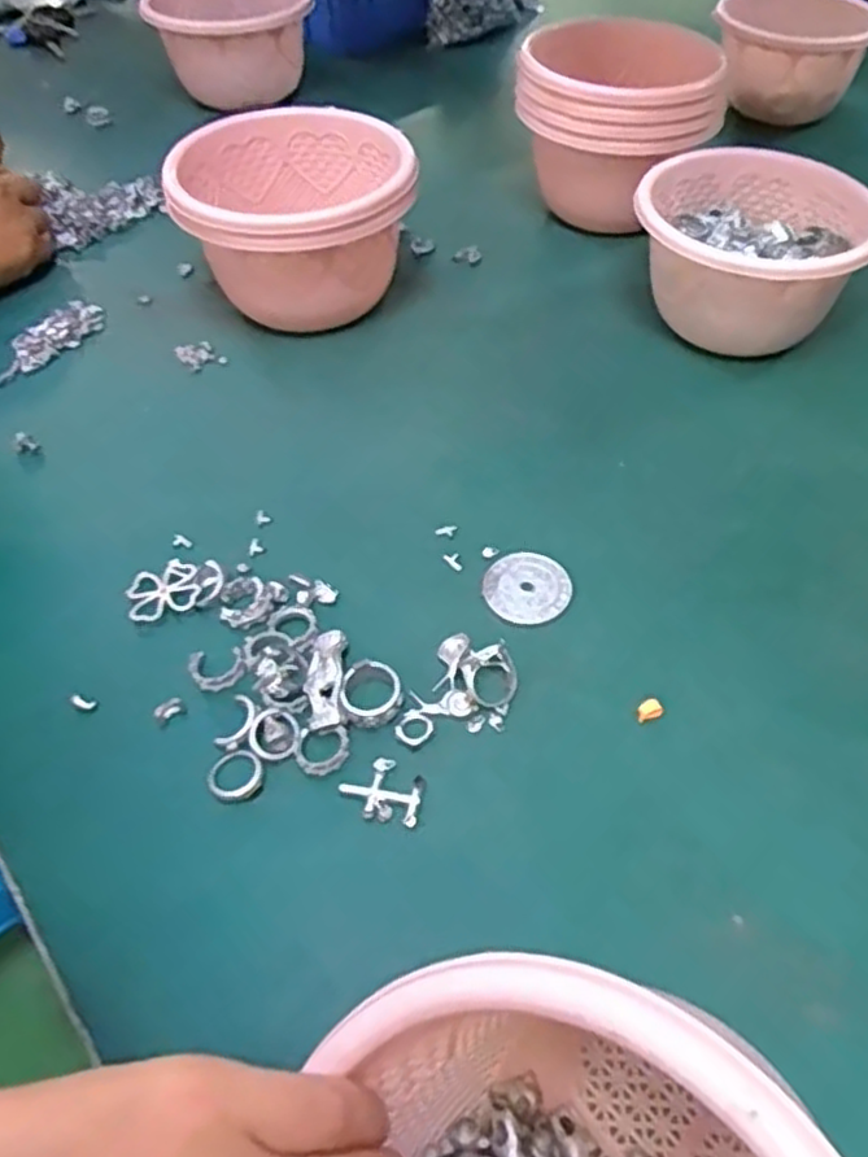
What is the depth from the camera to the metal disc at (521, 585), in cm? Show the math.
Opposite edges: (481, 589), (573, 589)
Real size parallel to the image plane ≈ 4.6 cm
Size in pixels = 573 - 481 = 92 px
Focal length ≈ 840 px
Distance = focal length × real size / size in pixels = 840 × 4.6 / 92 = 42.0 cm
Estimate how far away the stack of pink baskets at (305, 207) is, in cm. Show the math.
Opposite edges: (160, 183), (418, 183)
Real size parallel to the image plane ≈ 16.9 cm
Size in pixels = 418 - 160 = 258 px
Distance = focal length × real size / size in pixels = 840 × 16.9 / 258 = 55.0 cm
